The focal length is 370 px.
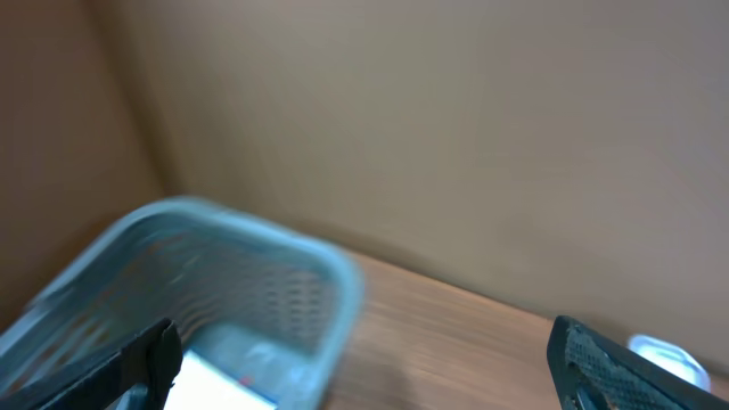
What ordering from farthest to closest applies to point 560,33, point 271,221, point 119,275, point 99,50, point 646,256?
1. point 271,221
2. point 99,50
3. point 646,256
4. point 119,275
5. point 560,33

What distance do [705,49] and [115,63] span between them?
2.760 feet

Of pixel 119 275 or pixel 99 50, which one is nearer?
pixel 119 275

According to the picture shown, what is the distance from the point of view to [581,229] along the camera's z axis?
1.771ft

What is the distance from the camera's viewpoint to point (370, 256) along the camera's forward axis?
776mm

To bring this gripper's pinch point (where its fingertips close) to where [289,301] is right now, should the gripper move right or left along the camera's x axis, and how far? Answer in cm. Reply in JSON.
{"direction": "left", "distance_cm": 9.7}

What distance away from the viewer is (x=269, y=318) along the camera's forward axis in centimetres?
53.1

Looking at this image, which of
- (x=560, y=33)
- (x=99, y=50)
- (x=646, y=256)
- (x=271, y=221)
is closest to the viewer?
(x=560, y=33)

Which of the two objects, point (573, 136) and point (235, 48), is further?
point (235, 48)

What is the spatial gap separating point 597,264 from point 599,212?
0.114 meters

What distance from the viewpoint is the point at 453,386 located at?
593 millimetres

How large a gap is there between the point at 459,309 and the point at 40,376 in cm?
59.6

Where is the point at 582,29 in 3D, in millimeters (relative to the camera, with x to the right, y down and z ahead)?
(219, -178, 369)

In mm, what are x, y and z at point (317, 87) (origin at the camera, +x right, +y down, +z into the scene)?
(-70, -174, 543)

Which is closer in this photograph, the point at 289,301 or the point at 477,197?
the point at 289,301

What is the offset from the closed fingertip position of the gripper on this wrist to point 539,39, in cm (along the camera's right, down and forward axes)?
(18.6, -21.1, 29.4)

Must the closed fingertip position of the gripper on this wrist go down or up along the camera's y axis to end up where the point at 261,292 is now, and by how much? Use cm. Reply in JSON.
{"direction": "down", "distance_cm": 8.1}

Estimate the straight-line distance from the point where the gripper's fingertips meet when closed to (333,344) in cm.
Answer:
27.3

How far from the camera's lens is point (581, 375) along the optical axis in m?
0.081

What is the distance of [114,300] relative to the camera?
17.26 inches

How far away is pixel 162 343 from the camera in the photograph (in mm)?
87

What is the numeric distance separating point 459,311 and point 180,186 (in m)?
0.688

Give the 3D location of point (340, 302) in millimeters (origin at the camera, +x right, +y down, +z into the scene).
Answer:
(-26, 99, 378)

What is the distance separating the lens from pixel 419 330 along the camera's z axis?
0.657 metres

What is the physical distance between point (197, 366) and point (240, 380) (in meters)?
0.068

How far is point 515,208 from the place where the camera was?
0.559m

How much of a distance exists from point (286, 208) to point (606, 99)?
58.6cm
